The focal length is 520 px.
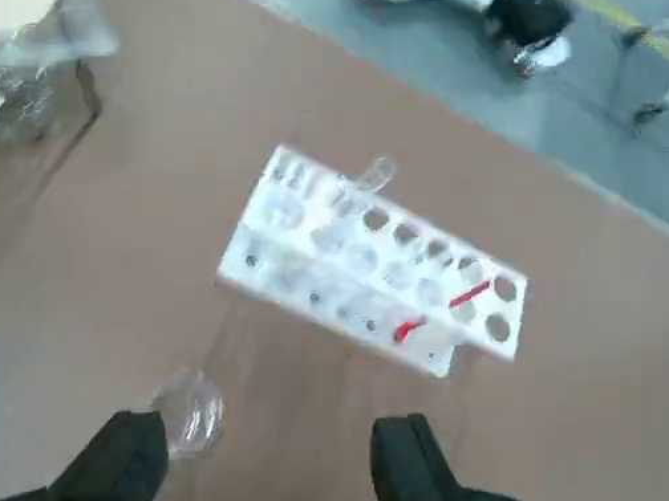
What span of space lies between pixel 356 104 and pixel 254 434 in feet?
1.144

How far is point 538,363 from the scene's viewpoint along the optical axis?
513 millimetres

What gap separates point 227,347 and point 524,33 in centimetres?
174.6

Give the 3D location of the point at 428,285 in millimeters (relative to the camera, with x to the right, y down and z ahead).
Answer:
(67, 26, 378)

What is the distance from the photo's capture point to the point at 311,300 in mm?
435

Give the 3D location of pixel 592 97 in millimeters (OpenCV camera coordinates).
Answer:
(1022, -608, 2102)

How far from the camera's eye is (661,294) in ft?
2.051

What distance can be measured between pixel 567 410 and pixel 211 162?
0.413 m

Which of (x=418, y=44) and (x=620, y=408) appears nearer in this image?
(x=620, y=408)

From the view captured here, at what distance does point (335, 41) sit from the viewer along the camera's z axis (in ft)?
1.878

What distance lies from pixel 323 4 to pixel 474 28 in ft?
2.053

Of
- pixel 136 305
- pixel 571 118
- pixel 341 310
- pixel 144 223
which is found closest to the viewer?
pixel 136 305

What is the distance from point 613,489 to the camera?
491 millimetres

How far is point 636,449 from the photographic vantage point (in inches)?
20.47

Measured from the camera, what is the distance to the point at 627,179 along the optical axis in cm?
197.6

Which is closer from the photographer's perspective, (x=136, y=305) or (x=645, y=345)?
(x=136, y=305)

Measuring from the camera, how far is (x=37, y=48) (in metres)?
0.292

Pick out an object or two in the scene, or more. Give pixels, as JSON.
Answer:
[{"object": "clear tube", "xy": [376, 175]}]
